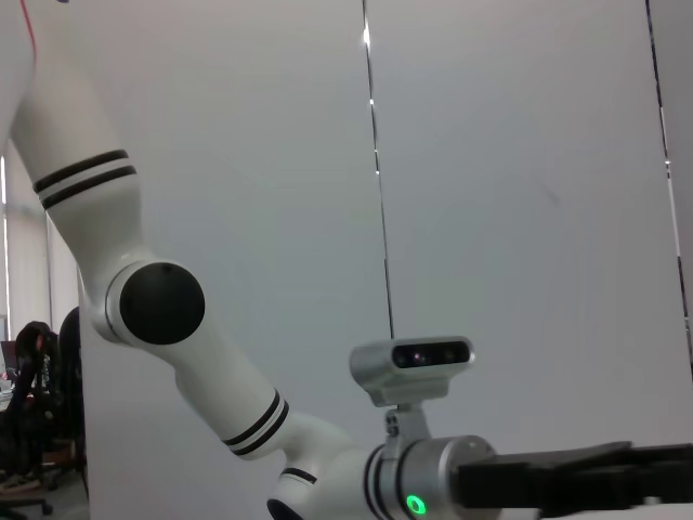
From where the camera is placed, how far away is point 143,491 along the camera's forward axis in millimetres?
805

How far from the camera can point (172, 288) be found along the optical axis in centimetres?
51.3

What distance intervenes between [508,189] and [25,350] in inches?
140.81

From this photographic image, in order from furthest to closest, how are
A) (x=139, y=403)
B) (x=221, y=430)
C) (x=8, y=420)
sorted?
(x=8, y=420)
(x=139, y=403)
(x=221, y=430)

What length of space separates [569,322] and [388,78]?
0.419 metres

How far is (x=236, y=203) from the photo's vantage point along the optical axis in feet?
2.822

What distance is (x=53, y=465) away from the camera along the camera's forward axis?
372.2 centimetres

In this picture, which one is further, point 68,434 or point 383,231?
point 68,434

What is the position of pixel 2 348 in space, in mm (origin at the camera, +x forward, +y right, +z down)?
(3823, -2027, 501)

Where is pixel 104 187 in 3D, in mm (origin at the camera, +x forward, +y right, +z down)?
(501, -189, -56)

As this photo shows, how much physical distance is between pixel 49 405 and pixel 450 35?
3.558m

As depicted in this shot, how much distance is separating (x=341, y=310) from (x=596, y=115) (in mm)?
457

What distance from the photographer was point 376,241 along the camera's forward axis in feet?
2.897

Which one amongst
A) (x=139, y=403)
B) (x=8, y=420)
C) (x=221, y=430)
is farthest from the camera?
(x=8, y=420)

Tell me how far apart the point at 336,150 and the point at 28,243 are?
156.20 inches

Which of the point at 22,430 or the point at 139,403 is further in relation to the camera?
the point at 22,430

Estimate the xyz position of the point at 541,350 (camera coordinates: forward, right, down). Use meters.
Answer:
(0.900, 0.257, 0.122)

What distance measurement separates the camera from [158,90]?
0.859m

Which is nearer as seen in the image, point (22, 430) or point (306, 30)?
point (306, 30)

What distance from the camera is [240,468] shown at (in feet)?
2.700

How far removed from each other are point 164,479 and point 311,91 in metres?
0.533

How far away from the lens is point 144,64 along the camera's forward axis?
0.860m

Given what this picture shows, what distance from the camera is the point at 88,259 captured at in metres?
0.516
